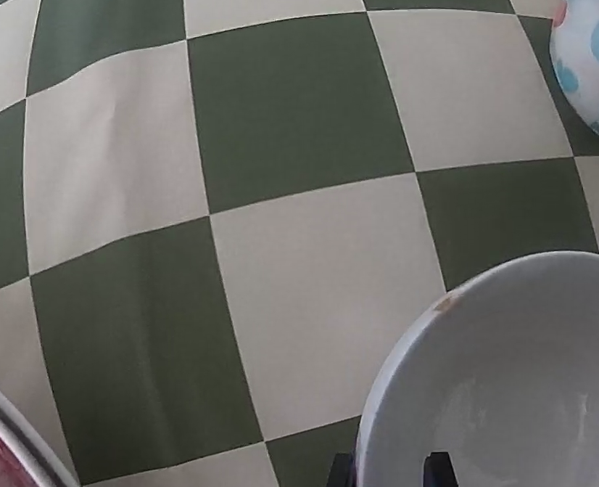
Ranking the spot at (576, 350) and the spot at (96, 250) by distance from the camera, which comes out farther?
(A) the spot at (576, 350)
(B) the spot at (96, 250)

B

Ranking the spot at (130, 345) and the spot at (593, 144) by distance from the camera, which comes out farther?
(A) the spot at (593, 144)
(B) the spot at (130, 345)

A

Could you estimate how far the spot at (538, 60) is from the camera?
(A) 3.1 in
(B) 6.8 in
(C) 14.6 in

B

